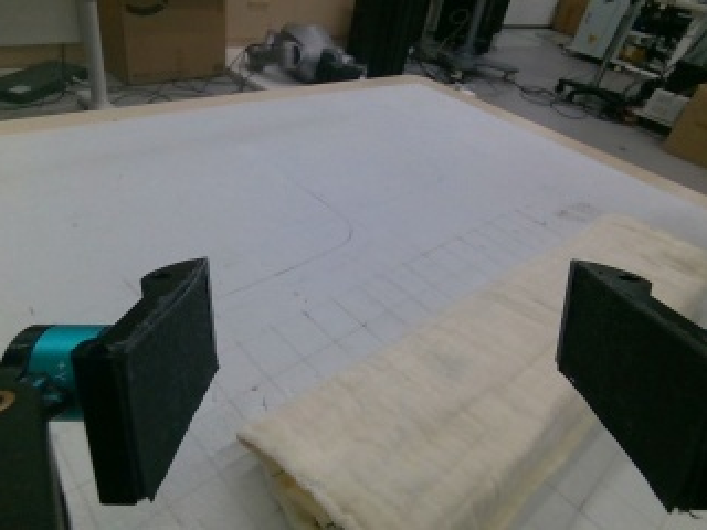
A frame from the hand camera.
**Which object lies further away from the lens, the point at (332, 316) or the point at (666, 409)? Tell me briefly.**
That would be the point at (332, 316).

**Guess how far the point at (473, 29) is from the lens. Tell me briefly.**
About 335.4 centimeters from the camera.

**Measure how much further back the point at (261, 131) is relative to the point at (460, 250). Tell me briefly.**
By about 9.9 centimeters.

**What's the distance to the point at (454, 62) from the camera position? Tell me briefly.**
The point at (454, 62) sits about 328.8 centimeters away.

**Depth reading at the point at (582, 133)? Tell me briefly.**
About 275.2 centimeters.

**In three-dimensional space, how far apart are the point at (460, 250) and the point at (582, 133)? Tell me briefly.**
~282.2 centimeters

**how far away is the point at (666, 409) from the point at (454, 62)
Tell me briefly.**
~356.8 centimeters

